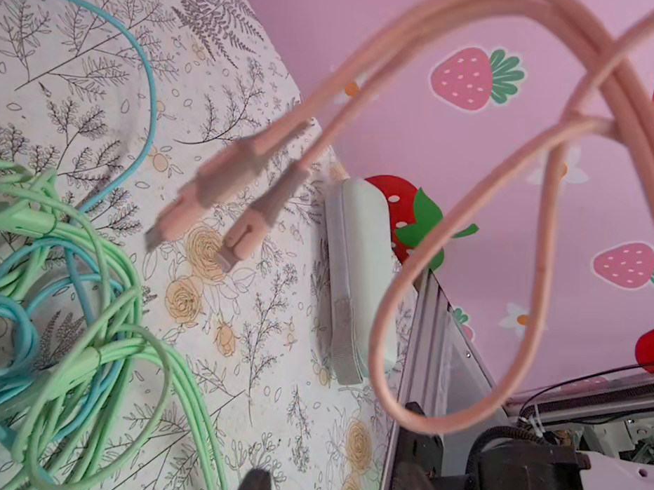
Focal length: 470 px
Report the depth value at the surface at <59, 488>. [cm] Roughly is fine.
20 centimeters.
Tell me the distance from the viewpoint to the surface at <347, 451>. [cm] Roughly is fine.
39 centimeters.
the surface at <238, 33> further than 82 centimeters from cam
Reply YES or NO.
NO.
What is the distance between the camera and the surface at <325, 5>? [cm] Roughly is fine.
51 centimeters.
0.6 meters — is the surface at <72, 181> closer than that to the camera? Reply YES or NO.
YES.
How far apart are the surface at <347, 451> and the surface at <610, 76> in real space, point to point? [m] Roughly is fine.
0.35 meters.
